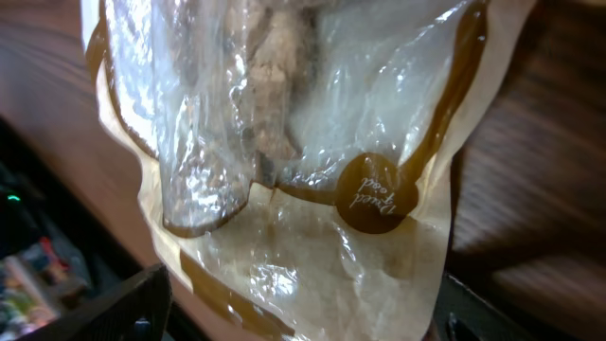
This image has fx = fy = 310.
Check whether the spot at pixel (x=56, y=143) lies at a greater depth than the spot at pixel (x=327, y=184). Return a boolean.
True
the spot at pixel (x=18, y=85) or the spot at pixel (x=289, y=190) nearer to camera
spot at pixel (x=289, y=190)
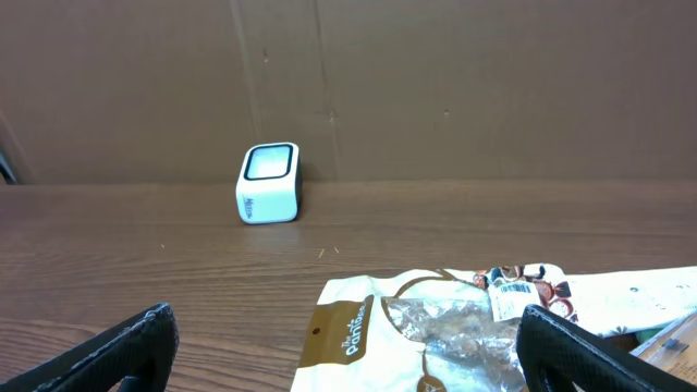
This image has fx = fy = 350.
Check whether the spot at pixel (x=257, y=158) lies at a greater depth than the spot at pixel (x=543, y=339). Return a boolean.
True
